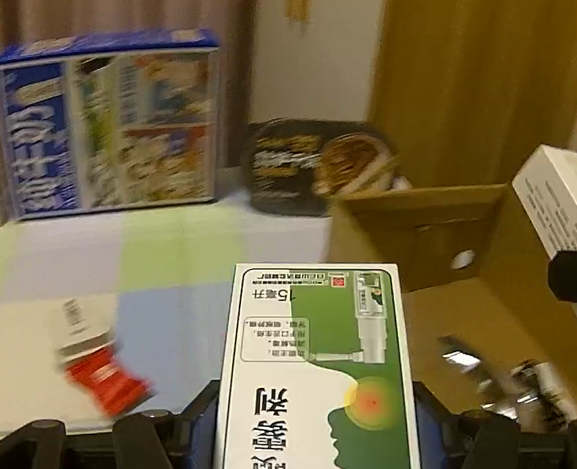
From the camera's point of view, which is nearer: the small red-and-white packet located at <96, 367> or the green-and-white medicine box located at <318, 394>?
The nearer one is the green-and-white medicine box.

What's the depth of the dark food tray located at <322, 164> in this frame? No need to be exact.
Somewhere near 0.66 m.

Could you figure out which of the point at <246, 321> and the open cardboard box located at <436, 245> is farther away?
The farther one is the open cardboard box located at <436, 245>.

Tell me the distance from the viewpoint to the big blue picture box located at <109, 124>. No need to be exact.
Approximately 0.58 m.

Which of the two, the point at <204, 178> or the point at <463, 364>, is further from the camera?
I think the point at <204, 178>.

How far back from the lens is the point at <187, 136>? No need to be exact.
Estimated at 0.62 m.

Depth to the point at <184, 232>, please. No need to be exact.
Roughly 0.63 m.

